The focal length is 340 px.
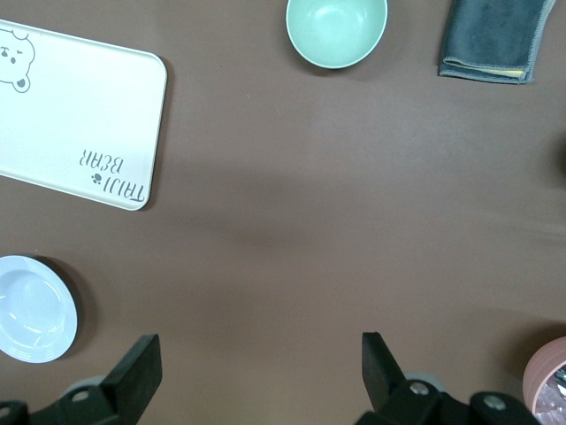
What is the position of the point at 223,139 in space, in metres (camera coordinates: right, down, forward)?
(-0.102, -0.123, 0.565)

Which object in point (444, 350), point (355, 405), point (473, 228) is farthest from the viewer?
point (355, 405)

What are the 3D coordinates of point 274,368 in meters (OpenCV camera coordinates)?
(-0.019, 0.285, 0.627)

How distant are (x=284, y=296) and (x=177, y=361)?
10.17 inches

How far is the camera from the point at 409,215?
0.54 m

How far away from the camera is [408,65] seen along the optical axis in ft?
1.64

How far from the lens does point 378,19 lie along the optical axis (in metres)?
0.46

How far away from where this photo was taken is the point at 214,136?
1.859 ft

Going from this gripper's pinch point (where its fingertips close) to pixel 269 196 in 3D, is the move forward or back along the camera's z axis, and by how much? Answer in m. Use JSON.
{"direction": "forward", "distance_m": 0.406}

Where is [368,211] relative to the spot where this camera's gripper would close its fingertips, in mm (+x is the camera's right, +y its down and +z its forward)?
(144, -64, 384)

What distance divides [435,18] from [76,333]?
2.648 feet

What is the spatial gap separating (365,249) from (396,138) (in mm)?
181

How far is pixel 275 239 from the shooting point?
581mm

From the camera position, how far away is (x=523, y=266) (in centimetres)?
52.5

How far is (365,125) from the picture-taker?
0.53 metres

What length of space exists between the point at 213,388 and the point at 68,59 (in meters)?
0.65

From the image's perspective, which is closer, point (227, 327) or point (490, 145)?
point (490, 145)

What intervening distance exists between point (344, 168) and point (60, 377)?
0.72 meters

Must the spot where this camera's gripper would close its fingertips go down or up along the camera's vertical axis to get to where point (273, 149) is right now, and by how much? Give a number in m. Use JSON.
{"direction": "up", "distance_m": 0.164}

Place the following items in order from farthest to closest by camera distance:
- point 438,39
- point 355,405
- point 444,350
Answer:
point 355,405
point 444,350
point 438,39

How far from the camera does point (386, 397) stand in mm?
114

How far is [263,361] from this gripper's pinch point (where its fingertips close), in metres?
0.51

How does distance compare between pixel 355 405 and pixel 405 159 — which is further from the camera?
pixel 355 405

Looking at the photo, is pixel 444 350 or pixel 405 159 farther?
pixel 444 350

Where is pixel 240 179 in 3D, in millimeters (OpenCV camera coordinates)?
(-75, -57, 572)

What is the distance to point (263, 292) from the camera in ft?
1.98

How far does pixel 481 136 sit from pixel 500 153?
3.8 centimetres
